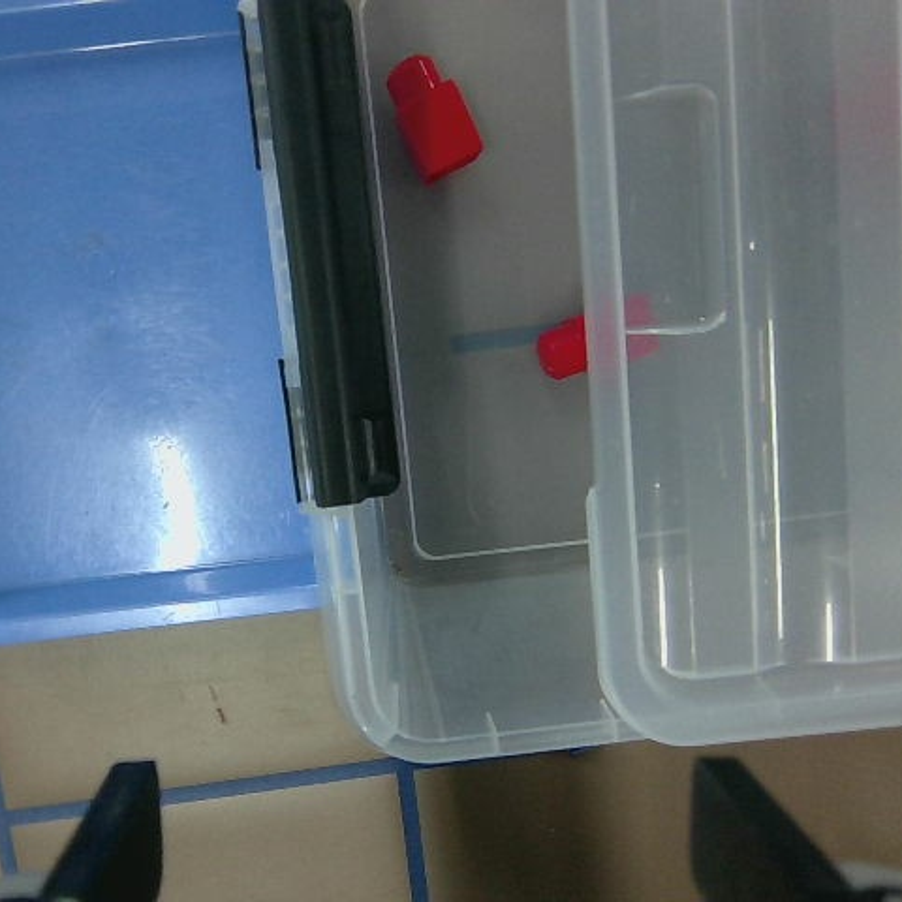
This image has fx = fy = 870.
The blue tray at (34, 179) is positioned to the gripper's left.
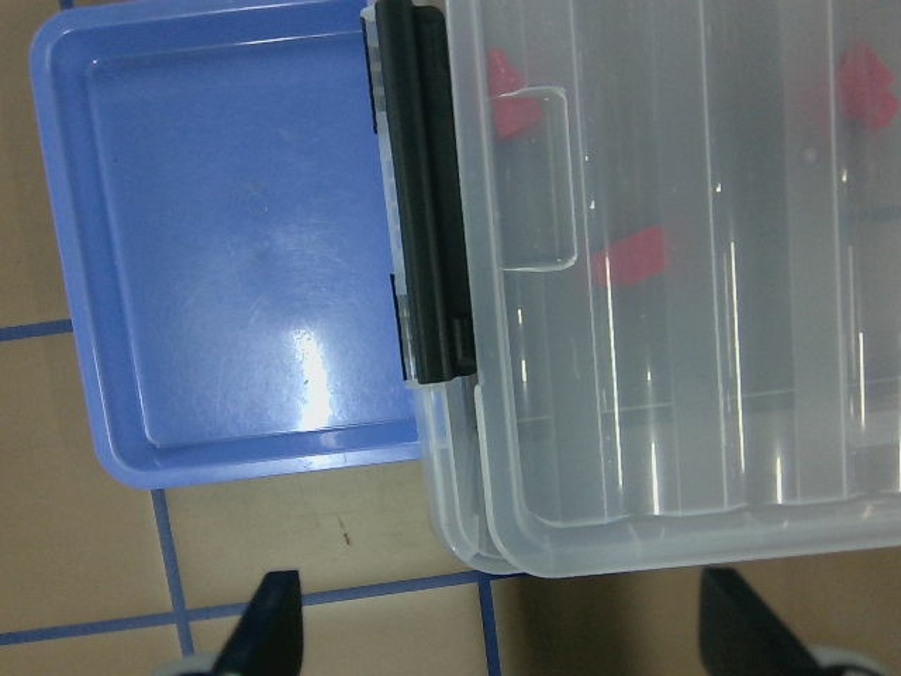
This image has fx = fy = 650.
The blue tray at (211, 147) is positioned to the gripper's left.
